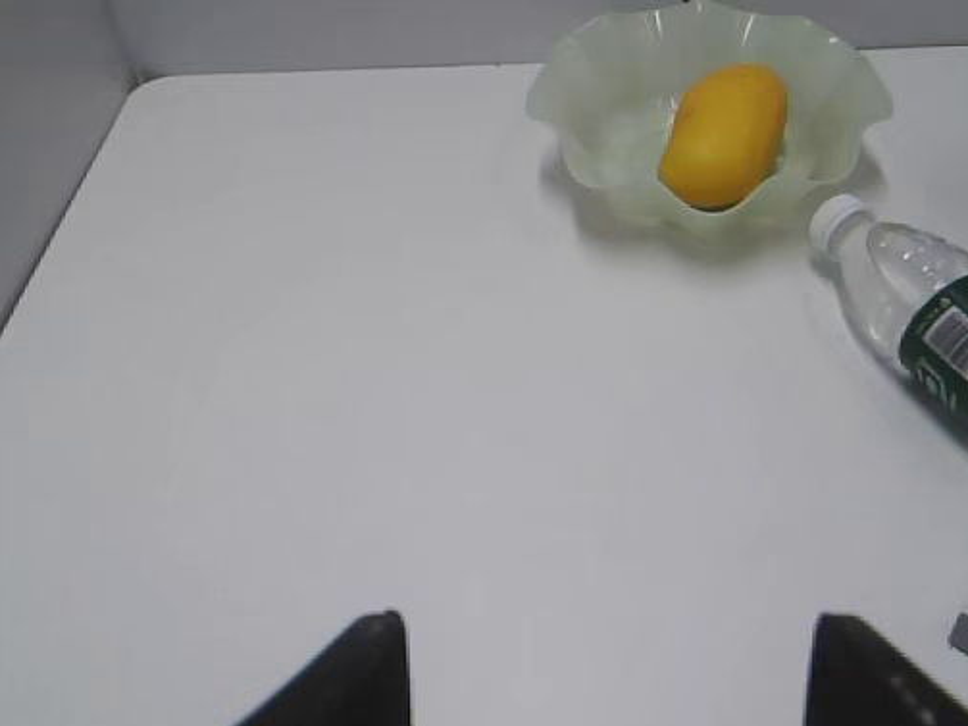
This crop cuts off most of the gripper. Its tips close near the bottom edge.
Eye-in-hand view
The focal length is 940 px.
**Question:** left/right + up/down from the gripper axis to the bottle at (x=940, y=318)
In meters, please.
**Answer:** right 0.158 meters; down 0.033 meters

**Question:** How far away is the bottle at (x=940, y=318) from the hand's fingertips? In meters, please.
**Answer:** 0.364 meters

